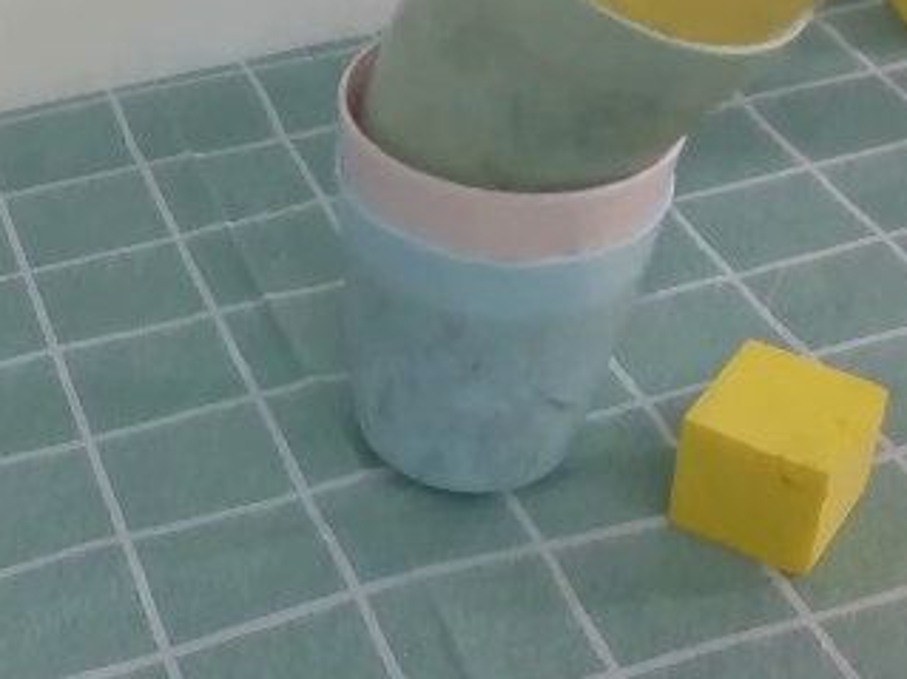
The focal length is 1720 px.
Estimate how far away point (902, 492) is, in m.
0.44
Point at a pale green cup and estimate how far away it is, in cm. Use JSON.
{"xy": [507, 44], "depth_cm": 34.1}
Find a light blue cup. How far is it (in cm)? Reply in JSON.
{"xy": [476, 387], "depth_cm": 41.5}
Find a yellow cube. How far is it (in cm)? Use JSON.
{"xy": [777, 447], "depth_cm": 40.2}
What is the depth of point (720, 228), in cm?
53.0
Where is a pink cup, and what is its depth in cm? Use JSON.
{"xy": [493, 214], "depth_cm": 37.6}
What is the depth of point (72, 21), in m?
0.60
